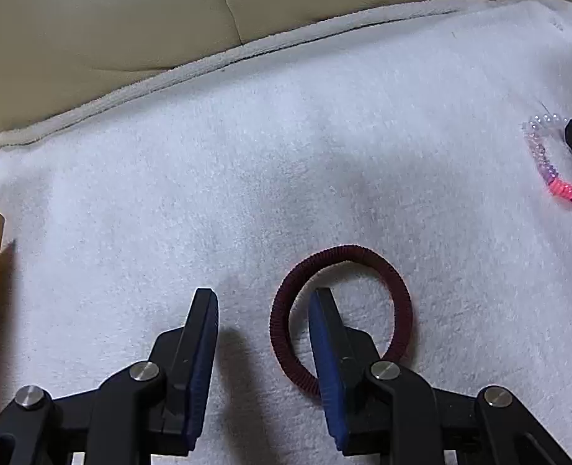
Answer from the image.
Question: Quick check: how far is point (255,338) from the white towel near (322,161) in centimeters? Just the number.
Answer: 8.7

Question: Which has the larger depth value, point (420,370) or the white towel near (322,161)?
Answer: white towel near (322,161)

Question: In this picture, how far from the camera is point (255,338) in centimeters? Just the number.
Answer: 13.3

